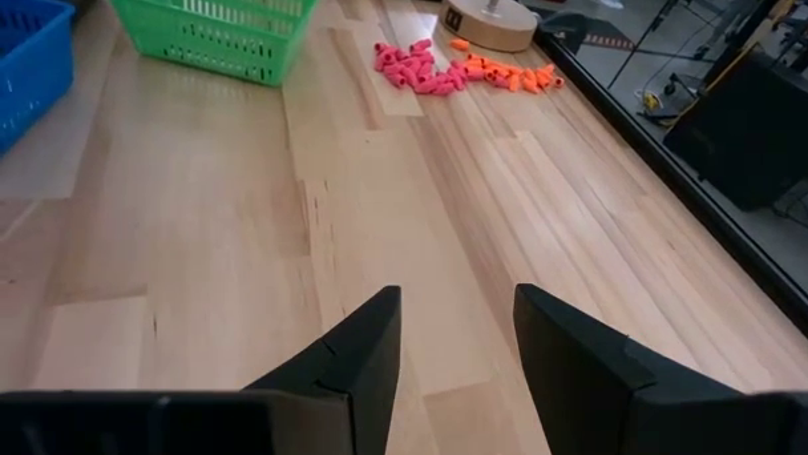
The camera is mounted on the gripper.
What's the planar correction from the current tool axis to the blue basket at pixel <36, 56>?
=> Left 26.1 centimetres, then up 6.1 centimetres.
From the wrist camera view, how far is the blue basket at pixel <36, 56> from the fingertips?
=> 33.5 centimetres.
